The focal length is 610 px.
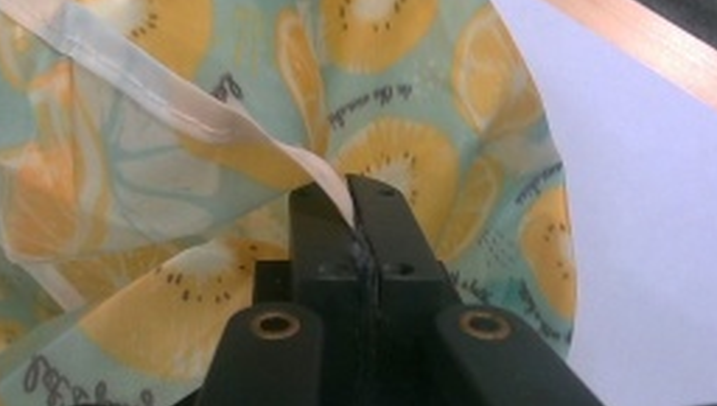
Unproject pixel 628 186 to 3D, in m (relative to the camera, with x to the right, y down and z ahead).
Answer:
(0.136, -0.009, 0.325)

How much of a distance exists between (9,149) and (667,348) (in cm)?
28.3

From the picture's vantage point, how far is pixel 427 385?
3.10 inches

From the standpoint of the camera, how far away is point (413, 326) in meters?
0.082

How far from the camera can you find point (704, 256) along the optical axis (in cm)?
31.5

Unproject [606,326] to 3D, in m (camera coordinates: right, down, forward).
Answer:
(0.112, 0.056, 0.293)

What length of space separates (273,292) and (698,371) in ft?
0.875

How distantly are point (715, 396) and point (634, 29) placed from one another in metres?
0.221

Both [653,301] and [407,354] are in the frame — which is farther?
[653,301]

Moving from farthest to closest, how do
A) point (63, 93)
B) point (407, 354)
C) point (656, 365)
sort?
point (656, 365), point (63, 93), point (407, 354)

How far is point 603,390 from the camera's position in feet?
0.920

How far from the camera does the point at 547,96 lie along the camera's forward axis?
1.123 feet

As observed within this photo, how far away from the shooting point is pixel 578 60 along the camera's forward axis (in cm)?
35.5

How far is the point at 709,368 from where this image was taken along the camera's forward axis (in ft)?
0.960

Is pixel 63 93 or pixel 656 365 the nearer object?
pixel 63 93

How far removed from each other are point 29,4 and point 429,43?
0.112 metres

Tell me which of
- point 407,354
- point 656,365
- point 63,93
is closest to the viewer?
point 407,354

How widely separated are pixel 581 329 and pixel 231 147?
0.218 meters

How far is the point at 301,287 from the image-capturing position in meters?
0.081

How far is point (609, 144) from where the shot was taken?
1.097ft

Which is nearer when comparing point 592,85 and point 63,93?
point 63,93

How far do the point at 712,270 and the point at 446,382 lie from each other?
11.51 inches

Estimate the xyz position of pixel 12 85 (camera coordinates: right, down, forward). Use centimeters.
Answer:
(-8.4, -2.9, 13.9)
